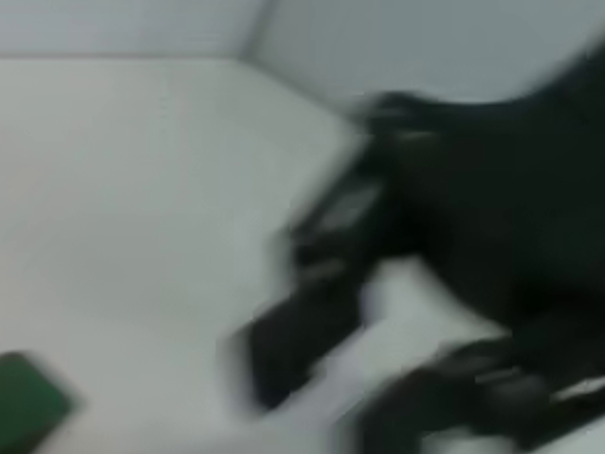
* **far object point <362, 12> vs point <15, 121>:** point <362, 12>
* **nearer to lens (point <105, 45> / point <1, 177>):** point <1, 177>
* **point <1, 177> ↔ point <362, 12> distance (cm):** 40.1
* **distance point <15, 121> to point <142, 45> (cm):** 20.7
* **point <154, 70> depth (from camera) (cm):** 82.9
